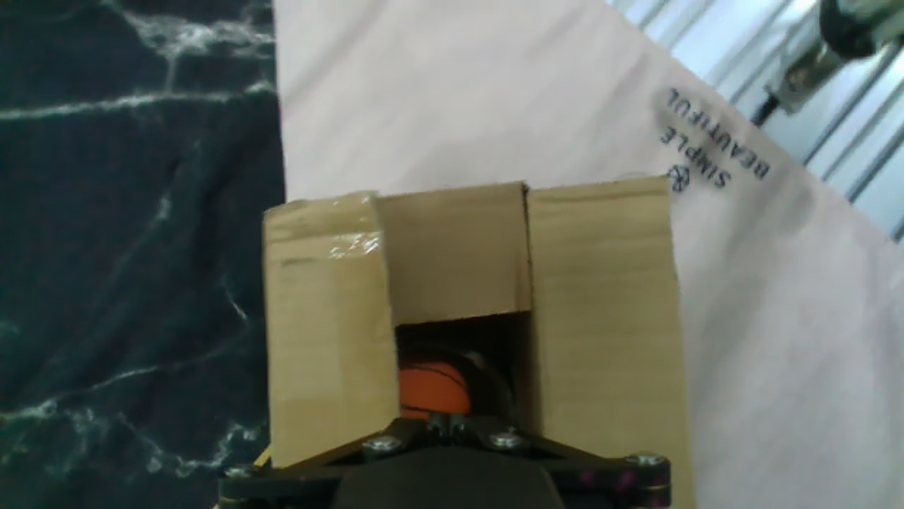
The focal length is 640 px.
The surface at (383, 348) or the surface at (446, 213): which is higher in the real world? The surface at (383, 348).
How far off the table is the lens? 16.1 in.
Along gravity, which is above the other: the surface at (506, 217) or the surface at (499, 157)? The surface at (506, 217).
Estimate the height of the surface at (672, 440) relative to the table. 6.4 in.
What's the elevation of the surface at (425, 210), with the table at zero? 5.4 in.
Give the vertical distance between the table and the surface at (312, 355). 5.9 in.
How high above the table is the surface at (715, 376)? 0.0 in.
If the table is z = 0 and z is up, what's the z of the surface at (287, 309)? 5.8 in.
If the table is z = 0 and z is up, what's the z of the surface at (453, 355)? 2.4 in.
